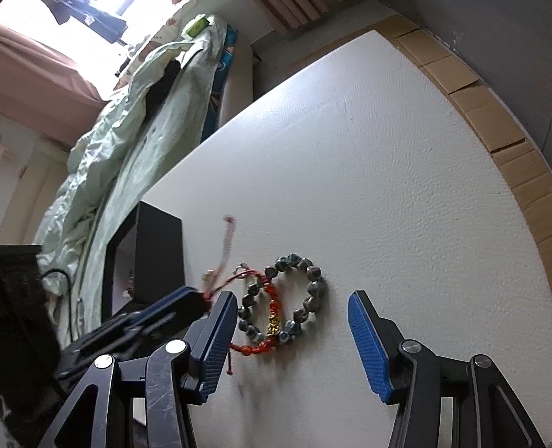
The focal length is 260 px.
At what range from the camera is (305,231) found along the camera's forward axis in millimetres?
168

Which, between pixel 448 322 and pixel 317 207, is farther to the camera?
pixel 317 207

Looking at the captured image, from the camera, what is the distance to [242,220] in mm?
214

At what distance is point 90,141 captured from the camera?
1.045 meters

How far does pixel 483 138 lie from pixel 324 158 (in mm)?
580

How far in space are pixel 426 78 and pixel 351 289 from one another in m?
0.158

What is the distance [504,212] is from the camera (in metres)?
0.088

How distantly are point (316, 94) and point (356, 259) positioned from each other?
0.158m

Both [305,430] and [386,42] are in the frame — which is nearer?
[305,430]

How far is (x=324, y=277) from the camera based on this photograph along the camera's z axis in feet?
0.481

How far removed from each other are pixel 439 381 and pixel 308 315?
0.309 ft

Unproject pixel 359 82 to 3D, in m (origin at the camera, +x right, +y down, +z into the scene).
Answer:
(0.068, -0.119, 0.184)

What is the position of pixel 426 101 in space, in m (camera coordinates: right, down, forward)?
(0.099, -0.083, 0.137)

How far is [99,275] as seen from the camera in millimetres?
456

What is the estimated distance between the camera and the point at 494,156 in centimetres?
43.3

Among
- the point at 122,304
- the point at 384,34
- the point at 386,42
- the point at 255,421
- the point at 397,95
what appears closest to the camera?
the point at 255,421

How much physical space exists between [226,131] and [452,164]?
0.251 meters

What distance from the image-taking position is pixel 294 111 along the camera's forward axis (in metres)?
0.223

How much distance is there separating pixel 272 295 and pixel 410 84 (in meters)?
0.180

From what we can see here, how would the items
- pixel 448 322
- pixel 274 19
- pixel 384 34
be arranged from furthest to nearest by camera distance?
pixel 274 19 > pixel 384 34 > pixel 448 322

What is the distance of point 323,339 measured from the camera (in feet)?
0.432

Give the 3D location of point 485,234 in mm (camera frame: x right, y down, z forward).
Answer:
(100, 4, 93)

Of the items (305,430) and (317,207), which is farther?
(317,207)
